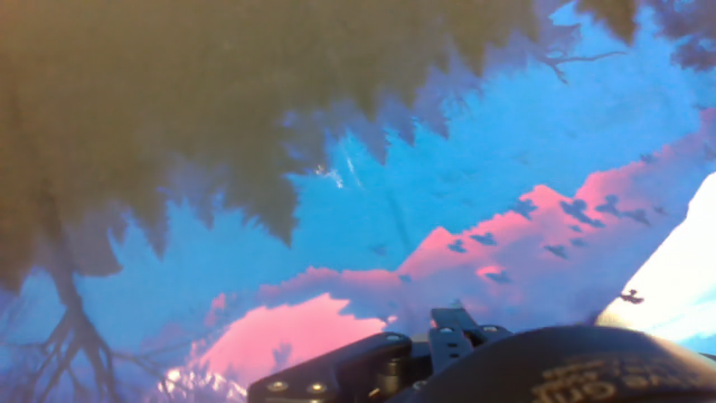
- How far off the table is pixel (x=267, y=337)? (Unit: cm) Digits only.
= 0.0
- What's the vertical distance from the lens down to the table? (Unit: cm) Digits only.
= 35.9
